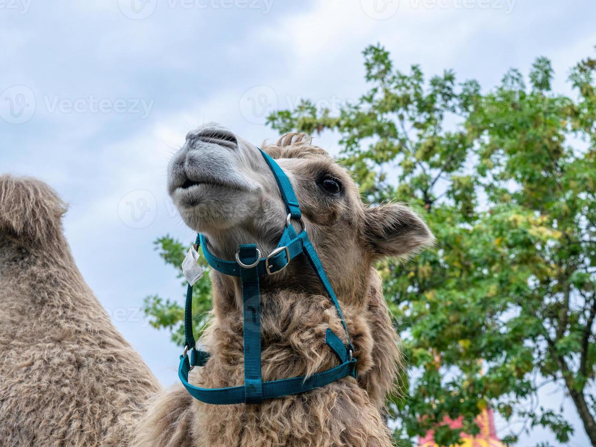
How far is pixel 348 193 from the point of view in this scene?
303cm

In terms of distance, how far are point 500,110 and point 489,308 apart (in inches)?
151

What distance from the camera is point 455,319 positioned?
10274 mm

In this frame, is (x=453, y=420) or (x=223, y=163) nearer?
(x=223, y=163)

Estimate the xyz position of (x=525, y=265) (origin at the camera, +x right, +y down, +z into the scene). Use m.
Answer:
(3.59, 0.66, 10.19)

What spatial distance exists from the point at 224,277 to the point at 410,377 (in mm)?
7921

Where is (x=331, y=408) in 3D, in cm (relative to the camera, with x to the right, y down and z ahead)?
(13, 70, 242)

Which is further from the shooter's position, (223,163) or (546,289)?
(546,289)

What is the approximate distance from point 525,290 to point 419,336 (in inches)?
68.7

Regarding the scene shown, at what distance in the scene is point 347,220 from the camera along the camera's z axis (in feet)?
9.76

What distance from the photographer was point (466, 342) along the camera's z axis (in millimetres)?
10480

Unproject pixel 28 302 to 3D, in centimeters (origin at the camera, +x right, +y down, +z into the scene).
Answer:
(-145, 42, 344)

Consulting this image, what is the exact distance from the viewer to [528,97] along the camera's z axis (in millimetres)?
12298

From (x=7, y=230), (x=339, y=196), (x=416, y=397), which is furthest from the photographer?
(x=416, y=397)

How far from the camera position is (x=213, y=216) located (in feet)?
7.79

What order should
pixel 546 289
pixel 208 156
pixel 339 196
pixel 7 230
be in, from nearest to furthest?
pixel 208 156 < pixel 339 196 < pixel 7 230 < pixel 546 289

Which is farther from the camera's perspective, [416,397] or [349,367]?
[416,397]

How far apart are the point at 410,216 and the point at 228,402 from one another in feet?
4.44

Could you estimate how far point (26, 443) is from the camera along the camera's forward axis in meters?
2.98

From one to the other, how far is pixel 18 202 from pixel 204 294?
6421mm

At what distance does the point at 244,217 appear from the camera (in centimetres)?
245

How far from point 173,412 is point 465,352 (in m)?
8.68

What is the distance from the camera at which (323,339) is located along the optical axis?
99.1 inches
